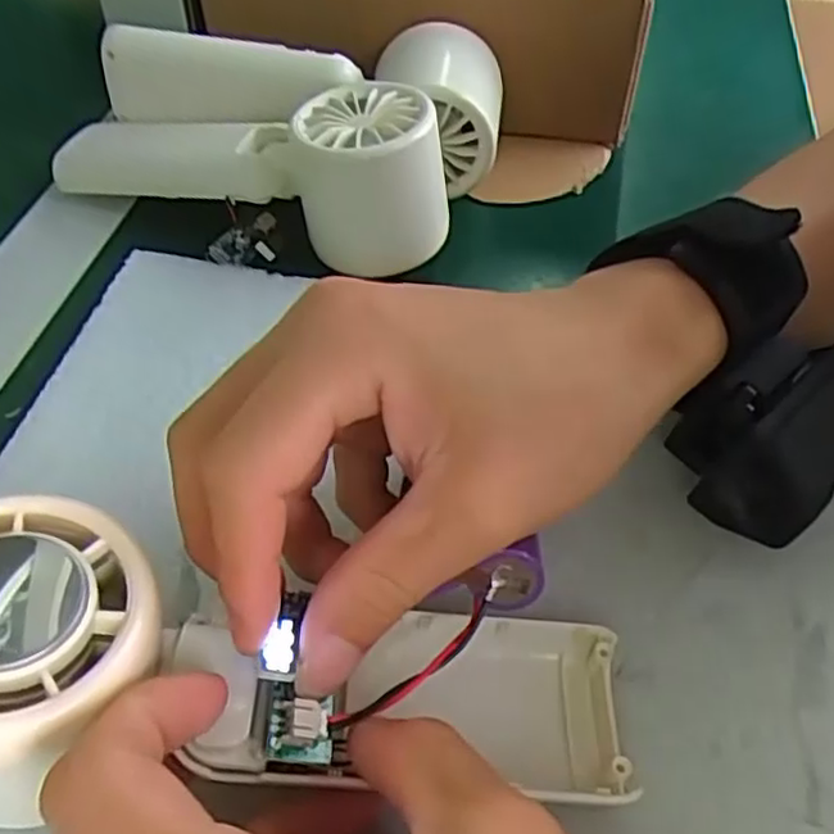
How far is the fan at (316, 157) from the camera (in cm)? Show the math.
Edges: (57, 185), (438, 123)
Actual size ~ 15.7 cm
Size in pixels = sqrt((438 - 57)**2 + (185 - 123)**2) = 386 px
Focal length ~ 830 px
Distance = focal length * actual size / size in pixels = 830 * 15.7 / 386 = 33.8 cm
